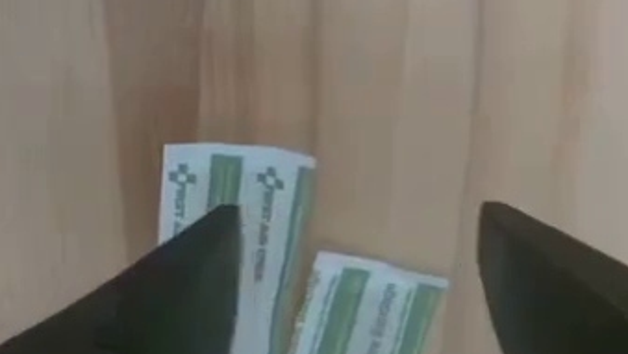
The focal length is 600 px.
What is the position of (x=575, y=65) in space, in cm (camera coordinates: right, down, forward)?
(6.4, -2.7, 14.5)

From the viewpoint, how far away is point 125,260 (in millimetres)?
140

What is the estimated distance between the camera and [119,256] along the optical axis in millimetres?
140

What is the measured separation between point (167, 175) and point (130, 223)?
0.046 ft

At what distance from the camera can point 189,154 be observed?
136mm

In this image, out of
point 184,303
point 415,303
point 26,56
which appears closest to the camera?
point 184,303

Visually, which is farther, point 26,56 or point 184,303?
point 26,56

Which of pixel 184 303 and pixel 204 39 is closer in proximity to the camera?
pixel 184 303

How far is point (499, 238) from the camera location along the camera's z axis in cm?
9.9

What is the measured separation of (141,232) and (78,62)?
41 millimetres

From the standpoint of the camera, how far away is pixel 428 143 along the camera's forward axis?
0.144 m

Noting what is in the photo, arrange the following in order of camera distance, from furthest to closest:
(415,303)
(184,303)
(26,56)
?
(415,303) > (26,56) > (184,303)

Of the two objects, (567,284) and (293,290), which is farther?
(293,290)

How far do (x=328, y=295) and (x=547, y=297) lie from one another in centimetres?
7.1

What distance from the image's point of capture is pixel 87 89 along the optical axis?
13.0cm

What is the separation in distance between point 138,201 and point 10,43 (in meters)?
0.044

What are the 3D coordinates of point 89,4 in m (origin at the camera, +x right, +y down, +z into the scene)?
(-0.048, -0.037, 0.126)

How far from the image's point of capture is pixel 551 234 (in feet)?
0.305

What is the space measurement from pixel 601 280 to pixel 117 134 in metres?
0.101

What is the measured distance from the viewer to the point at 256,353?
0.149 meters

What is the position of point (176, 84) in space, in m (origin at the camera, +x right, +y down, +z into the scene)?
(-0.030, -0.021, 0.132)

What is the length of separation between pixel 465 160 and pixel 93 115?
0.087 m

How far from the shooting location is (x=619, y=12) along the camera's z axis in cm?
14.3
